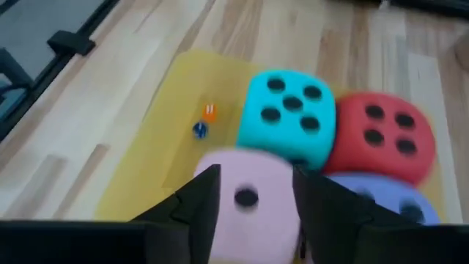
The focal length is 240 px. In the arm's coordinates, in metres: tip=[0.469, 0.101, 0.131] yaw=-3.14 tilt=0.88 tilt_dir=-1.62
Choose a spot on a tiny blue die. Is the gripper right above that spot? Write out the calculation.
Tiny blue die: pixel (201, 127)
Where the gripper would land: (245, 204)
Gap right in the picture: about -0.042 m
Gap up in the picture: about 0.099 m
Picture right, in the arm's axes = (cos(yaw), sin(yaw)) = (cos(-3.14), sin(-3.14)) = (-1.000, -0.002)
Picture up, in the arm's axes = (-sin(yaw), cos(yaw)) = (0.002, -1.000)
Move = gap right * picture right + gap up * picture up = -0.042 * (-1.000, -0.002) + 0.099 * (0.002, -1.000) = (0.042, -0.099) m
Target = tip + move = (0.469, 0.101) + (0.042, -0.099) = (0.511, 0.002) m
Length of the move = sqrt(0.042^2 + (-0.099)^2) = 0.108 m
Lined up (within 0.02 m)? 0.108 >= 0.02, so no
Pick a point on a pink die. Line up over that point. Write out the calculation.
Pink die: pixel (258, 224)
Where the gripper would land: (245, 204)
Gap right in the picture: about 0.008 m
Gap up in the picture: about -0.012 m
Picture right, in the arm's axes = (cos(yaw), sin(yaw)) = (cos(-3.14), sin(-3.14)) = (-1.000, -0.002)
Picture up, in the arm's axes = (-sin(yaw), cos(yaw)) = (0.002, -1.000)
Move = gap right * picture right + gap up * picture up = 0.008 * (-1.000, -0.002) + (-0.012) * (0.002, -1.000) = (-0.008, 0.012) m
Target = tip + move = (0.469, 0.101) + (-0.008, 0.012) = (0.461, 0.113) m
Length of the move = sqrt((-0.008)^2 + 0.012^2) = 0.014 m
Lined up before moving (within 0.02 m)? 0.014 < 0.02, so yes
